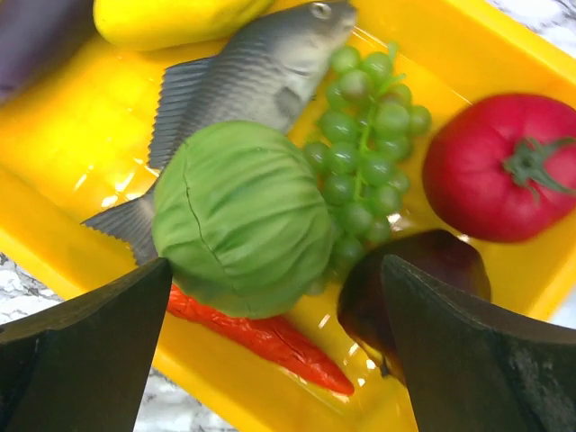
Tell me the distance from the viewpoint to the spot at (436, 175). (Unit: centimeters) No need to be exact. 19 centimeters
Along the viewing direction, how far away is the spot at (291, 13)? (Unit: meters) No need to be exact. 0.20 meters
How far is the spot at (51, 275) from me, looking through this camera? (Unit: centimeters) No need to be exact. 18 centimeters
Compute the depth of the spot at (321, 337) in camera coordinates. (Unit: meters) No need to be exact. 0.23 meters
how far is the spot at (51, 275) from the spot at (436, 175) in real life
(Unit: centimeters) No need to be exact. 21 centimeters
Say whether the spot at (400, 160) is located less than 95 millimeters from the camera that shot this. no
